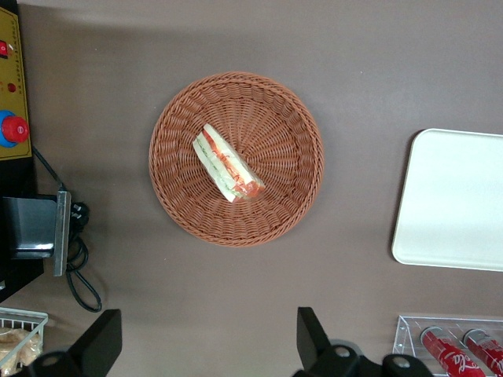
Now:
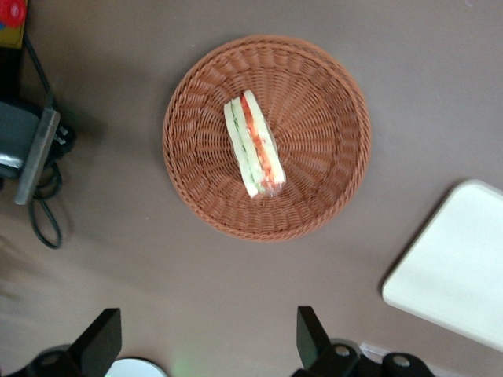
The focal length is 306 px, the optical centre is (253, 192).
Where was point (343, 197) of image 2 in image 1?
[315, 180]
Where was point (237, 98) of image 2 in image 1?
[200, 133]
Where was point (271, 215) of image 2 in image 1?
[264, 218]
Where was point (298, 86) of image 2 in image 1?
[244, 106]
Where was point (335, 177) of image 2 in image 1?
[304, 167]
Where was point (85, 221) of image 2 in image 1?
[115, 278]
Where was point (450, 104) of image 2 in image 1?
[375, 75]
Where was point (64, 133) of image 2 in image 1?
[78, 208]
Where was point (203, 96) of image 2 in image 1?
[174, 141]
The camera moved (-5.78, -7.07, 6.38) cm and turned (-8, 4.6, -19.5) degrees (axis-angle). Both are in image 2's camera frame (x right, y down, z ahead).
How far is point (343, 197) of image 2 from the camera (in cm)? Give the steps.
Same point in image 1: (315, 180)
Lens distortion: small
Without the rotation = (315, 180) rotated by (8, -4.6, 19.5) degrees = (298, 155)
Parallax in x = 298 - 343 = -45 px
Pixels from centre = 298 - 253 = 45 px
Depth = (focal length × move right - pixels from centre × move ahead) / parallax = (306 × (-5.78) - 45 × 6.38) / (-45) = (-1768.68 - 287.1) / (-45) = -2055.78 / (-45) = 45.7 cm
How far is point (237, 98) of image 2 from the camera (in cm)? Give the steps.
Same point in image 1: (200, 133)
Lens distortion: small
Without the rotation = (200, 133) rotated by (8, -4.6, 19.5) degrees = (204, 67)
Parallax in x = 204 - 237 = -33 px
Pixels from centre = 204 - 253 = -49 px
Depth = (focal length × move right - pixels from centre × move ahead) / parallax = (306 × (-5.78) - (-49) × 6.38) / (-33) = (-1768.68 - (-312.62)) / (-33) = -1456.06 / (-33) = 44.1 cm
